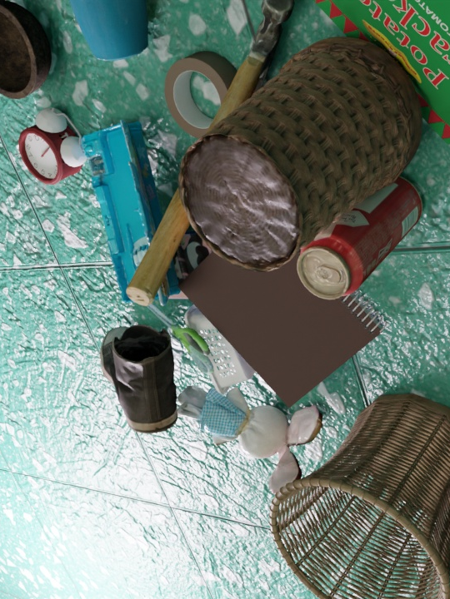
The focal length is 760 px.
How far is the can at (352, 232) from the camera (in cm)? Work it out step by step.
Opposite edges: (305, 287), (418, 192)
Actual size ≈ 14.7 cm
Size in the image = √((418 - 305)² + (287 - 192)²) = 148 px
Distance from the camera = focal length × actual size / size in the image = 760 × 14.7 / 148 = 75.5 cm
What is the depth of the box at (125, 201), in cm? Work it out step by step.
Opposite edges: (115, 124), (163, 303)
Actual size ≈ 23.3 cm
Size in the image = √((163 - 115)² + (303 - 124)²) = 185 px
Distance from the camera = focal length × actual size / size in the image = 760 × 23.3 / 185 = 95.7 cm
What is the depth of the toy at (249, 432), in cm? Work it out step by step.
Opposite edges: (189, 386), (300, 477)
Actual size ≈ 20.3 cm
Size in the image = √((300 - 189)² + (477 - 386)²) = 144 px
Distance from the camera = focal length × actual size / size in the image = 760 × 20.3 / 144 = 107.1 cm
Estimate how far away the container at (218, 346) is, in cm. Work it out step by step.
Opposite edges: (186, 310), (248, 379)
Actual size ≈ 12.5 cm
Size in the image = √((248 - 186)² + (379 - 310)²) = 93 px
Distance from the camera = focal length × actual size / size in the image = 760 × 12.5 / 93 = 102.2 cm
